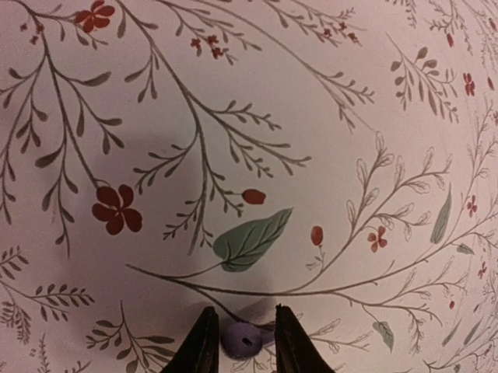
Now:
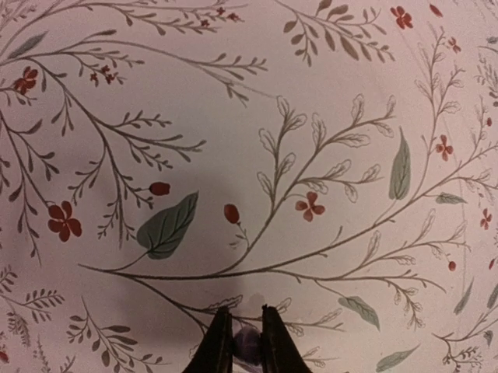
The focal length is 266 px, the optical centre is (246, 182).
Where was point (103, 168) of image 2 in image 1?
[190, 157]
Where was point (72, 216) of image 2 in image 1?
[132, 206]
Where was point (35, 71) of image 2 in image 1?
[111, 9]
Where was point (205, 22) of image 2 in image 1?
[328, 32]
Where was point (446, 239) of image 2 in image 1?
[454, 282]
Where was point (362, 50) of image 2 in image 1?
[440, 107]
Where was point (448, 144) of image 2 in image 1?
[475, 203]
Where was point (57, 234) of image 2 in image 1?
[104, 223]
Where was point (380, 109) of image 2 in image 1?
[441, 163]
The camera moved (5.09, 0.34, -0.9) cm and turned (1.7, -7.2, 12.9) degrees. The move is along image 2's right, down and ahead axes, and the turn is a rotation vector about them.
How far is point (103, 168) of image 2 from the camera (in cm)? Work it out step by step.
Match in image 1: (190, 157)
Lens distortion: too large to triangulate
Depth by eye ≈ 10.1 cm
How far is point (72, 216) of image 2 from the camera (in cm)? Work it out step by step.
Match in image 1: (132, 206)
Lens distortion: too large to triangulate
Depth by eye ≈ 9.9 cm
